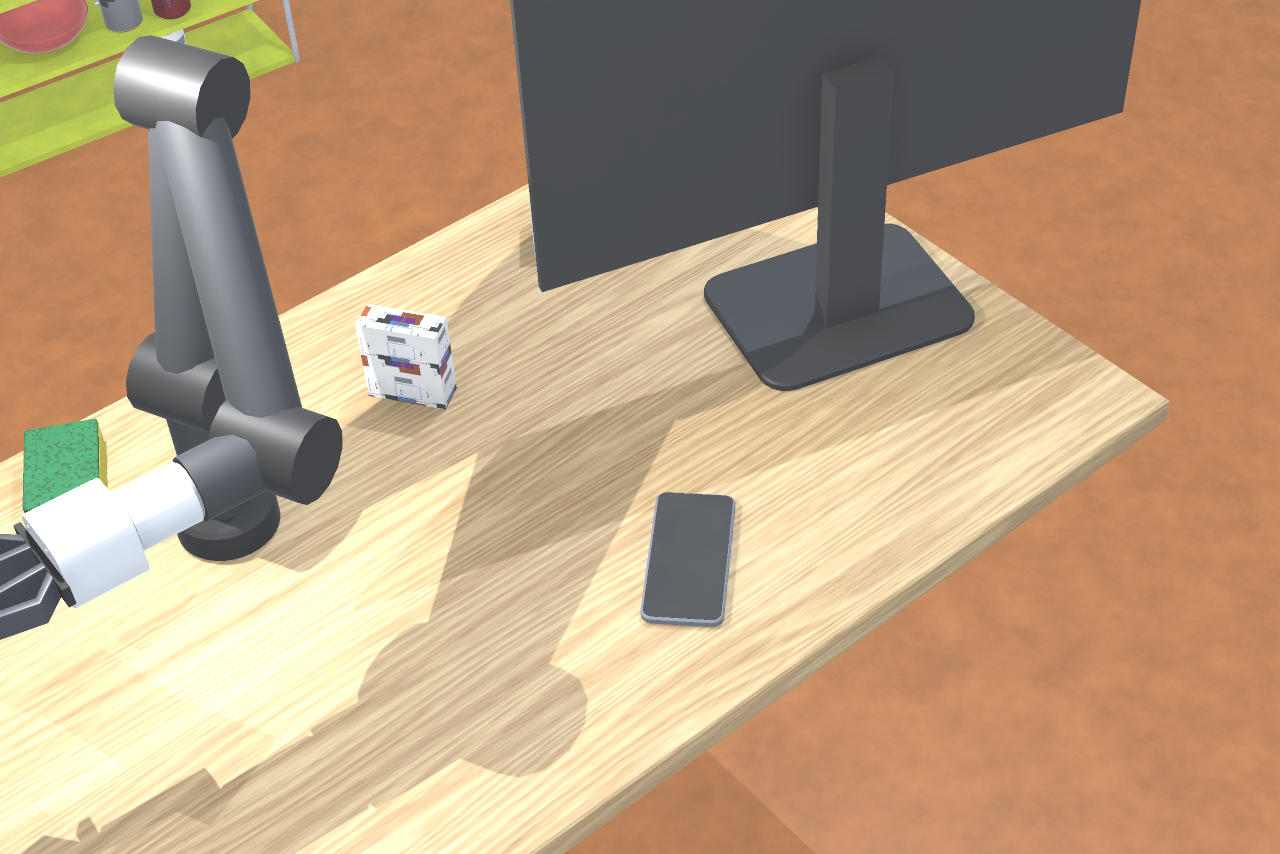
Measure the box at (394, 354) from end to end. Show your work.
Actual span ≈ 8.3 cm
Edge pixels: (360, 349), (452, 364)
Span in the image = √((452 - 360)² + (364 - 349)²) = 93 px
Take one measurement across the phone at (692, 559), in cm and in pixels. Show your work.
Actual span ≈ 6.9 cm
Edge pixels: (648, 555), (729, 563)
Span in the image = √((729 - 648)² + (563 - 555)²) = 81 px
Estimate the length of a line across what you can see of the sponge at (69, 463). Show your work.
Actual span ≈ 7.1 cm
Edge pixels: (23, 471), (106, 457)
Span in the image = √((106 - 23)² + (471 - 457)²) = 84 px
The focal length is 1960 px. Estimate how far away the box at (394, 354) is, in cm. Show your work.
Distance from the camera = focal length · actual span / span in the image = 1960 · 8.3 / 93 = 174.9 cm
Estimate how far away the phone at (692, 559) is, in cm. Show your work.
Distance from the camera = focal length · actual span / span in the image = 1960 · 6.9 / 81 = 167.0 cm
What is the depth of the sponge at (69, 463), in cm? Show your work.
Distance from the camera = focal length · actual span / span in the image = 1960 · 7.1 / 84 = 165.7 cm
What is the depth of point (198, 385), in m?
1.539
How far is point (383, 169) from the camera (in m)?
3.391
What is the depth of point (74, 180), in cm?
340.4
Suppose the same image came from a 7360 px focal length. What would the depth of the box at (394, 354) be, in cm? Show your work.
Distance from the camera = focal length · actual span / span in the image = 7360 · 8.3 / 93 = 656.9 cm
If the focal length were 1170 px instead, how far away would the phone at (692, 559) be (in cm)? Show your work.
Distance from the camera = focal length · actual span / span in the image = 1170 · 6.9 / 81 = 99.7 cm
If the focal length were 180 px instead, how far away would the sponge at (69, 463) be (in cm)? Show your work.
Distance from the camera = focal length · actual span / span in the image = 180 · 7.1 / 84 = 15.2 cm
